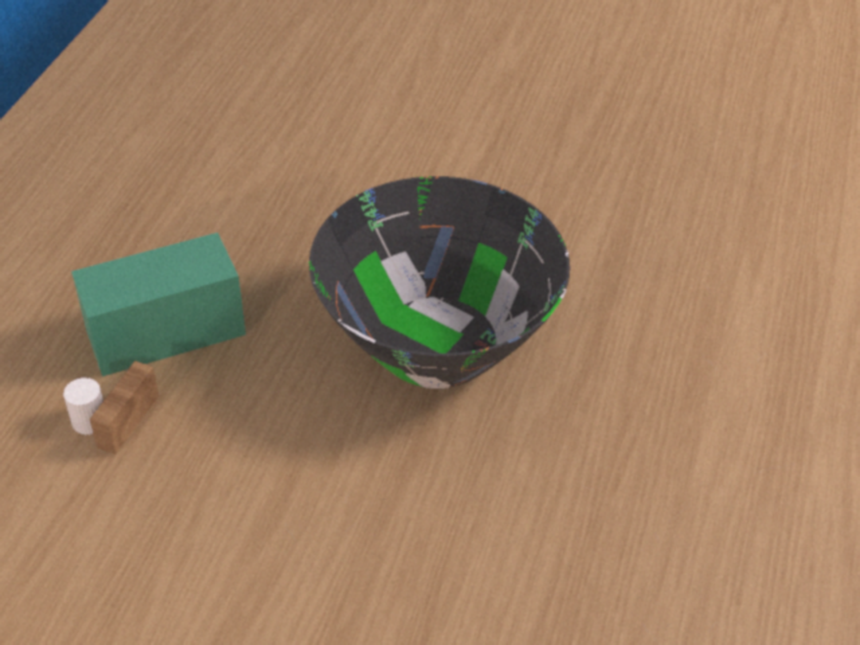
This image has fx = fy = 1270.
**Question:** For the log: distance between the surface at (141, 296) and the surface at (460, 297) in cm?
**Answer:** 22

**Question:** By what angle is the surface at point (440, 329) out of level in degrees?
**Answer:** 0

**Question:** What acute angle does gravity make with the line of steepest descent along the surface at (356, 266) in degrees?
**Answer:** 29

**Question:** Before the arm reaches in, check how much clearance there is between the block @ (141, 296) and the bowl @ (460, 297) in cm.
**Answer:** 5

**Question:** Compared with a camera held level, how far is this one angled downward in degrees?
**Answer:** 46

